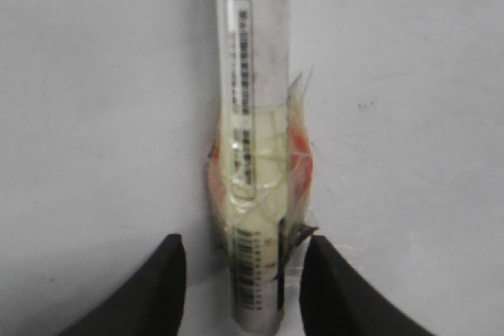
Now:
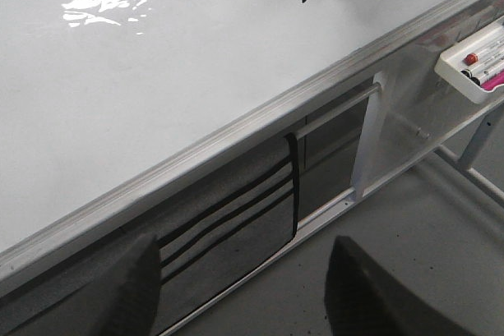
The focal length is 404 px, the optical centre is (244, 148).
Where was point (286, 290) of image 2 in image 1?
out of view
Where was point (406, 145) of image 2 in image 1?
out of view
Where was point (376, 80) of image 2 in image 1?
out of view
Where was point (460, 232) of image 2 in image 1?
out of view
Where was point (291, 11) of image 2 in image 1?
out of view
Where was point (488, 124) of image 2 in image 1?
out of view
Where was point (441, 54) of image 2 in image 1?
out of view
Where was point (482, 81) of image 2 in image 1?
out of view
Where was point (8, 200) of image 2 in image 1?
out of view
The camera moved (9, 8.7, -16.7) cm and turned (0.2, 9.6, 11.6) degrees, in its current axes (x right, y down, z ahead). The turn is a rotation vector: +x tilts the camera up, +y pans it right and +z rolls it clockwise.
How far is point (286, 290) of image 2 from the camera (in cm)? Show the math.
In image 1: out of view, so can't triangulate
Depth by eye ≈ 108.6 cm
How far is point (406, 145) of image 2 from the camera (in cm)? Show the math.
In image 1: out of view, so can't triangulate
Depth by eye ≈ 73.0 cm
